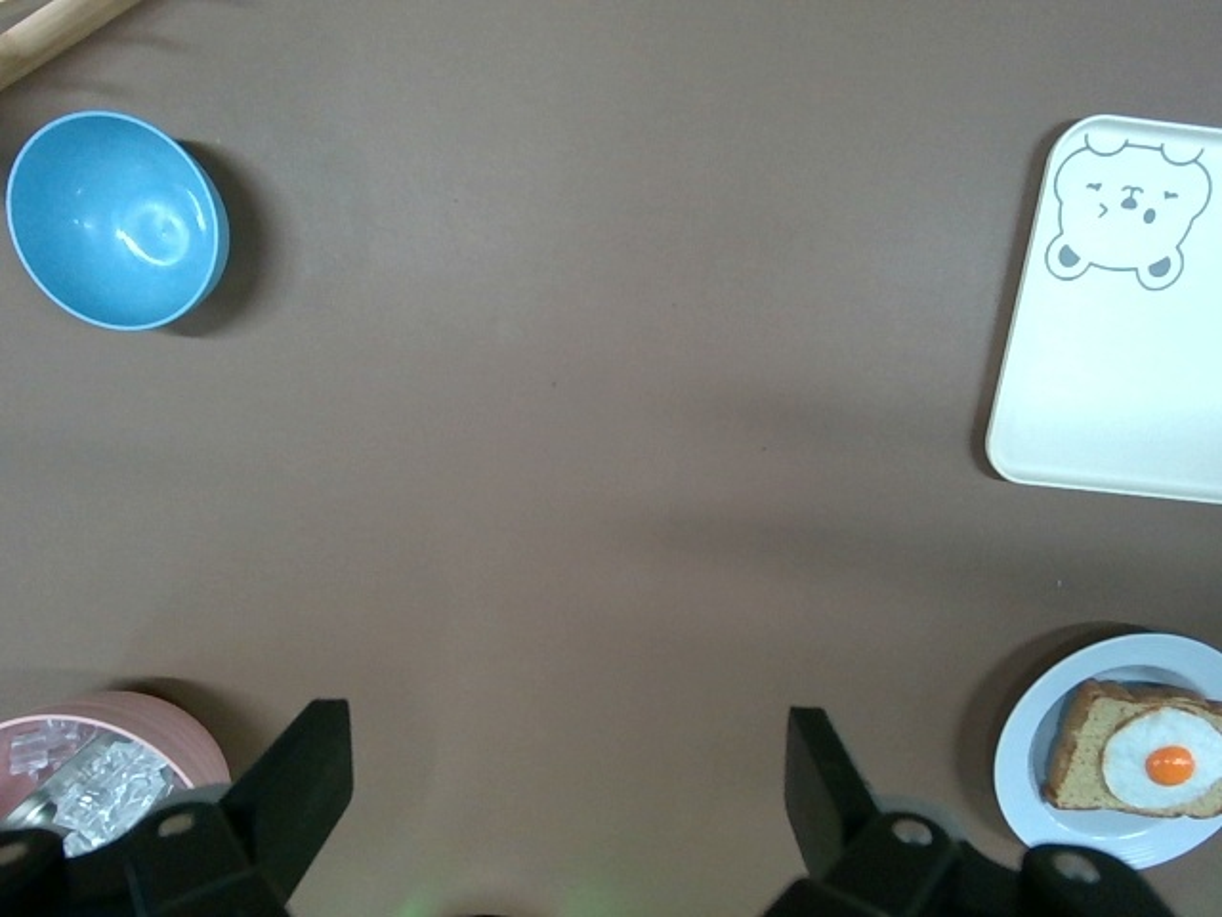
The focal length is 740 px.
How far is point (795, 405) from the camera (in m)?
0.562
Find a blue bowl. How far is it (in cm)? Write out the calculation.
Pixel: (117, 218)
Edge pixels: (44, 291), (183, 152)
Span in the image = sqrt((183 - 44)**2 + (291 - 152)**2) = 197 px
True span ~ 13.3 cm
Distance = focal length * true span / span in the image = 740 * 13.3 / 197 = 50.0 cm
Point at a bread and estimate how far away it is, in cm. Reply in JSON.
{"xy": [1100, 707], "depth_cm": 57.3}
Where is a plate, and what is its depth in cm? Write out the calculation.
Pixel: (1110, 386)
Edge pixels: (1102, 489), (1139, 118)
Span in the image = sqrt((1139 - 1102)**2 + (489 - 118)**2) = 373 px
True span ~ 27.1 cm
Distance = focal length * true span / span in the image = 740 * 27.1 / 373 = 53.8 cm
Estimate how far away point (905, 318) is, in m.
0.550
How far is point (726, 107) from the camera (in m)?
0.515
